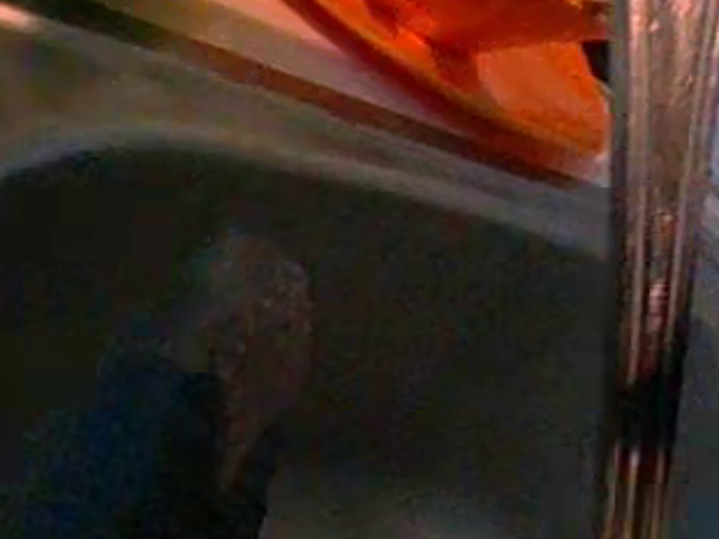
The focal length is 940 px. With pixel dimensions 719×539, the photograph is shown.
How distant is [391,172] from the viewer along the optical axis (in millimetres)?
289

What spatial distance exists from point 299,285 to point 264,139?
0.154 meters

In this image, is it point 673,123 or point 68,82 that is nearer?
point 673,123

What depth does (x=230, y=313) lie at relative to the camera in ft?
0.288

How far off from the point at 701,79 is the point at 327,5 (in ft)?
0.840

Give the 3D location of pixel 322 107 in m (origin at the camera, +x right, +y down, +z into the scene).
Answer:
(-0.011, -0.051, 0.285)

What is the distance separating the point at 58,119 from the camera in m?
0.202

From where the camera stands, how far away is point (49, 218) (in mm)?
207

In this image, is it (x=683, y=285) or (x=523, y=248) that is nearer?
(x=683, y=285)

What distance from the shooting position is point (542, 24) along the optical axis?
341 millimetres

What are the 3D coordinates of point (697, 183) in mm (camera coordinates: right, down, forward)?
(28, -7, 74)

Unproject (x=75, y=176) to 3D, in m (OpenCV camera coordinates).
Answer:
(-0.062, -0.021, 0.208)

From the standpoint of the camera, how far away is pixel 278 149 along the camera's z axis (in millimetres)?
256

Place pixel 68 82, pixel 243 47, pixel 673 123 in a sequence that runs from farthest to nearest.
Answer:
pixel 243 47, pixel 68 82, pixel 673 123

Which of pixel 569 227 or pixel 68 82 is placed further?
pixel 569 227

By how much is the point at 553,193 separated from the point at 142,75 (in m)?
0.180

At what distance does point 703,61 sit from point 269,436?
0.174 ft

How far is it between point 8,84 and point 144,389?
0.473 feet

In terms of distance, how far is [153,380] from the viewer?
0.250 feet

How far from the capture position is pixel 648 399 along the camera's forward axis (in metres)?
0.085

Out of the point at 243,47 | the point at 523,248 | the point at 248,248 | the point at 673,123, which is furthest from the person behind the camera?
the point at 523,248

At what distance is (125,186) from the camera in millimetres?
222

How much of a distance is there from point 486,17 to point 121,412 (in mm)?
305
